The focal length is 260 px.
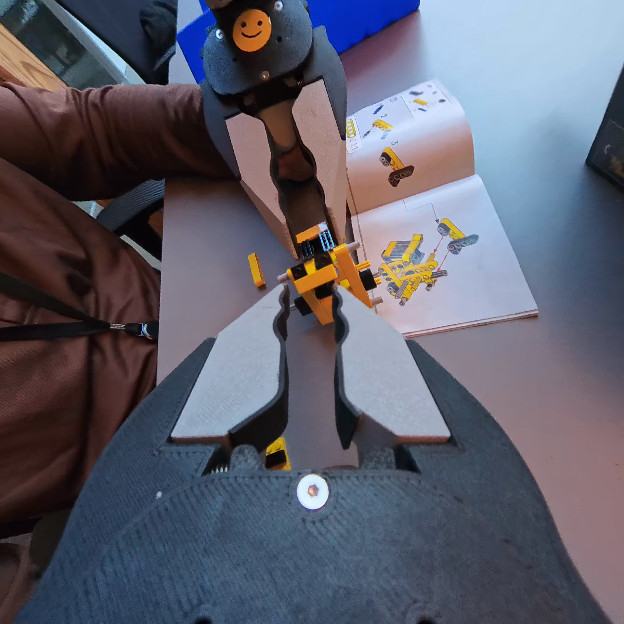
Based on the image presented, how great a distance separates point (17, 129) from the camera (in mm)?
298

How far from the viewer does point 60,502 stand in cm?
27.3

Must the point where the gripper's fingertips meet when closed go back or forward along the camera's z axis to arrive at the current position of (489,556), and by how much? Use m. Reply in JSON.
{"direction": "back", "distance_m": 0.111}

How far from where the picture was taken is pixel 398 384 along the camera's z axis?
7.7cm

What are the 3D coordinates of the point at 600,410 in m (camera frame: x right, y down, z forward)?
(0.148, 0.051, 0.135)

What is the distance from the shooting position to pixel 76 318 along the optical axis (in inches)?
11.88

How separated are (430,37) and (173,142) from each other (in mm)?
315

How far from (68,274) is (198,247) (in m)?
0.154

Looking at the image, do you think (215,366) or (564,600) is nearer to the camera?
(564,600)

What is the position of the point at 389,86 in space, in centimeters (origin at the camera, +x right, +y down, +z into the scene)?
(8.5, -24.5, 28.4)

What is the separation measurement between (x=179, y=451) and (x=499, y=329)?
0.600 feet

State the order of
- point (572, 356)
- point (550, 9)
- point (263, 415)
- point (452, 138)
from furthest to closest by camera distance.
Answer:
1. point (550, 9)
2. point (452, 138)
3. point (572, 356)
4. point (263, 415)

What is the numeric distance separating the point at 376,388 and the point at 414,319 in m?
0.124

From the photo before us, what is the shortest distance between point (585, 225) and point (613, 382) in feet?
0.324

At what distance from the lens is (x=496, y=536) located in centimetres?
4.4

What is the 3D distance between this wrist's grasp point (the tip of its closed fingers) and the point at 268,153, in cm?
9.6

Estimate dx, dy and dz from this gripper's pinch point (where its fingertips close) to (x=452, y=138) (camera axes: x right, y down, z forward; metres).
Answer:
(0.108, -0.118, 0.048)

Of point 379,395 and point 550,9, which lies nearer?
point 379,395

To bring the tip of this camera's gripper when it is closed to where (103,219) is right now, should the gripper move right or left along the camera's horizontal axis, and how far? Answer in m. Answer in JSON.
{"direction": "left", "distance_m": 0.412}

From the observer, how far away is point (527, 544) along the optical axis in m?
0.047

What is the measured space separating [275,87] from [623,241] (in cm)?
23.6

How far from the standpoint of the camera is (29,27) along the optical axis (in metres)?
2.505

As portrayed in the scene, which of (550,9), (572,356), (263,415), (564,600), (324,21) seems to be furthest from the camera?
(324,21)

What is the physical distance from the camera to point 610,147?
0.157 m

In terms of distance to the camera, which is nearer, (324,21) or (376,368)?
(376,368)

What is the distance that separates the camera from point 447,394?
0.074 m

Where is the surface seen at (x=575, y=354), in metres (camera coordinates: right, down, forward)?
(0.147, 0.024, 0.146)
